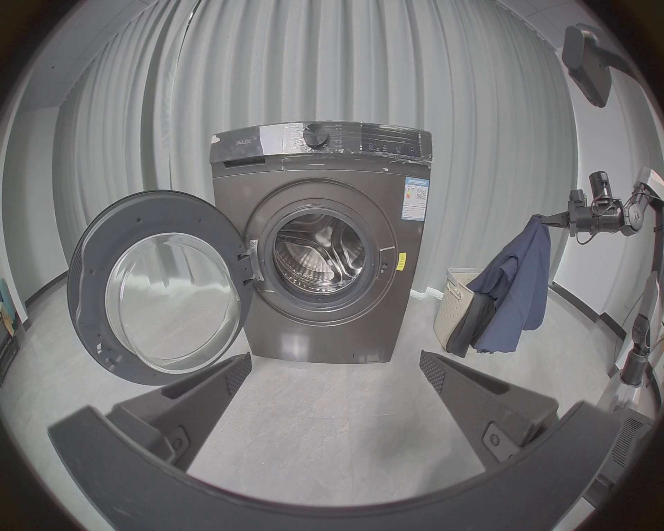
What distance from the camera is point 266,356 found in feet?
2.301

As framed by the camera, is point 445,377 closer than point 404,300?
Yes

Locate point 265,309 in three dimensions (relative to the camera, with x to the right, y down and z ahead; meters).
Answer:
(-0.231, 0.157, 0.591)

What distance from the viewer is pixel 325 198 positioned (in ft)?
1.481

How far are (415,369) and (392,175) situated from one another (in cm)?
75.8

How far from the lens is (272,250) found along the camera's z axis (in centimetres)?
53.0

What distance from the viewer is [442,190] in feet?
3.010

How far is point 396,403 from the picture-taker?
0.538 metres

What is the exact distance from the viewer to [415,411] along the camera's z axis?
1.628 feet

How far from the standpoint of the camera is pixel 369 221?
1.545 feet

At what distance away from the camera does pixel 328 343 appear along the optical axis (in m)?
0.642

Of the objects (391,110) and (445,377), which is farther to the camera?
(391,110)

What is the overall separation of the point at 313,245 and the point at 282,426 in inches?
28.37

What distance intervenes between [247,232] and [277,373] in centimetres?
56.8

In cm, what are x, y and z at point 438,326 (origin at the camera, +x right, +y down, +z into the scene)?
(56.0, 32.3, 83.0)

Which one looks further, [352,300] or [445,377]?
[352,300]

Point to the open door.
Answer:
(158, 291)

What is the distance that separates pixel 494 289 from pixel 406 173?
0.563 meters

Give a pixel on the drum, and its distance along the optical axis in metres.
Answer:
[319, 252], 0.818 metres
